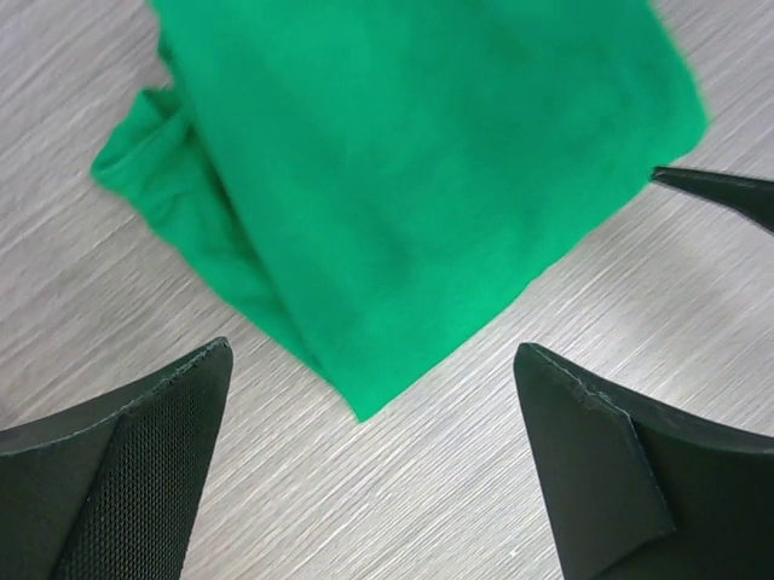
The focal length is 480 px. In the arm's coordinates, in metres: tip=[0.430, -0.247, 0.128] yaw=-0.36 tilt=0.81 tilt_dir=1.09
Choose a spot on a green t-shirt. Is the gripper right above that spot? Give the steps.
Green t-shirt: pixel (369, 168)
Going straight down, the gripper lands at: (358, 318)
Offset right in the image ≈ 0.006 m
Offset up in the image ≈ 0.070 m
Image right, in the arm's axes = (cos(yaw), sin(yaw)) = (cos(-0.36), sin(-0.36)) = (0.936, -0.352)
Image up, in the arm's axes = (-sin(yaw), cos(yaw)) = (0.352, 0.936)
Move = offset right × image right + offset up × image up = 0.006 × (0.936, -0.352) + 0.070 × (0.352, 0.936) = (0.030, 0.063) m
New position = tip + move = (0.430, -0.247) + (0.030, 0.063) = (0.460, -0.184) m
Distance to move = √(0.030² + 0.063²) = 0.070 m
Lined up (within 0.02 m)? 0.070 ≥ 0.02, so no
